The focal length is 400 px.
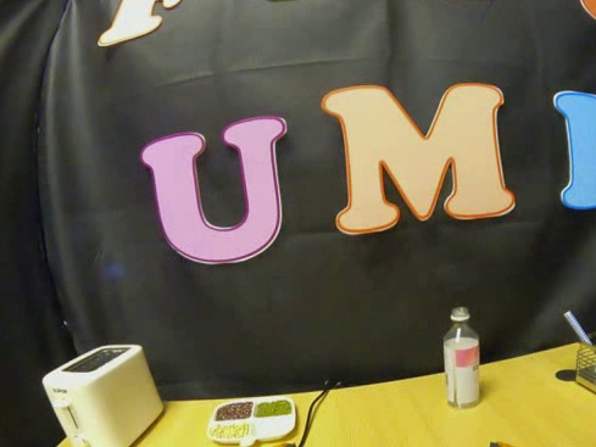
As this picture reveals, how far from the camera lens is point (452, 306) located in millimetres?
675

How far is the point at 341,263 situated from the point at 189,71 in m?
0.556

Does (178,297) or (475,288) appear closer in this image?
(475,288)

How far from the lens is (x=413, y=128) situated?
25.98 inches

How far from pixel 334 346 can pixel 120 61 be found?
876mm

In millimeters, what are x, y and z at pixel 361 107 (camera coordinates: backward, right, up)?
(-678, 105, 242)

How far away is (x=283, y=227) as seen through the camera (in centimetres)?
73.3

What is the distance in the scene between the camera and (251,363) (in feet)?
2.513

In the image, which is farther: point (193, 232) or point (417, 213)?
point (193, 232)

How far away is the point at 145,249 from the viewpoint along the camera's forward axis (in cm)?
78.6

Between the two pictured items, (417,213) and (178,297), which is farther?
(178,297)

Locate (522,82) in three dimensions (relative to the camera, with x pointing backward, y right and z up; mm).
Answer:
(-620, 407, 332)

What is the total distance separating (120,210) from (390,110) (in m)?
0.593

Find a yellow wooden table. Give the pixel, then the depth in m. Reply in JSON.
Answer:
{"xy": [389, 430], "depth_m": 0.506}

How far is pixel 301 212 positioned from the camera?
28.43 inches

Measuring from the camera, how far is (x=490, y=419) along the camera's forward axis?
0.464m

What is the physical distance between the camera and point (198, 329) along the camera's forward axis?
2.565ft

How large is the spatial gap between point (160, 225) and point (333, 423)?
0.546m
